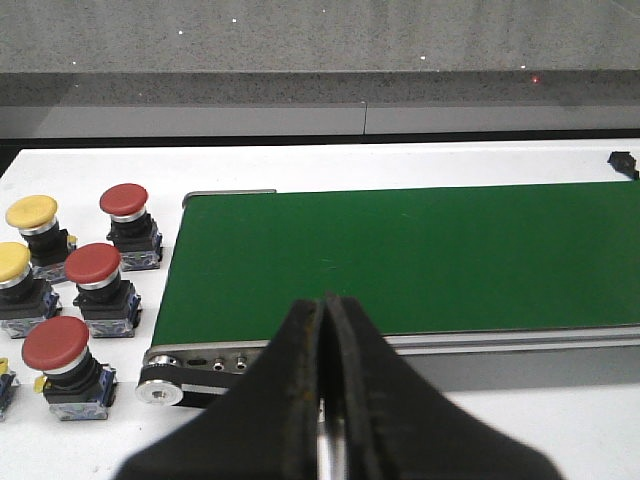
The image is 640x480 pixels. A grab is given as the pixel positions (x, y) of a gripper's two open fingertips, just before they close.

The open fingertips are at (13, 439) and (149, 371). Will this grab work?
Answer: No

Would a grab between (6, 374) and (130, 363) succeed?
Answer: Yes

